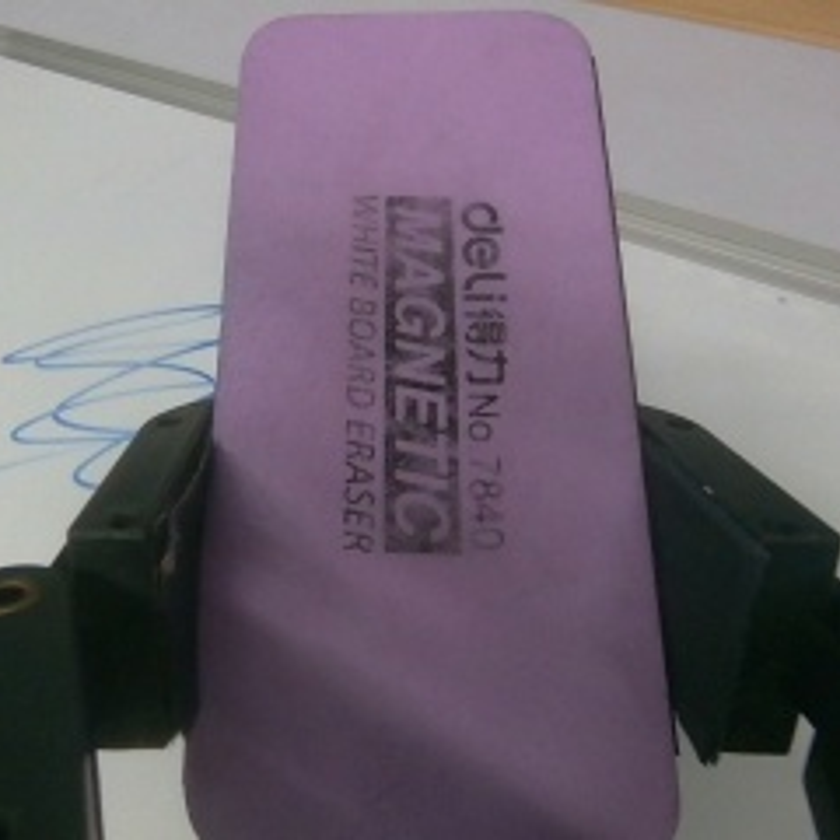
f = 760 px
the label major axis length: 4.3 centimeters
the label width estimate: 1.8 centimeters
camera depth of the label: 9.0 centimeters
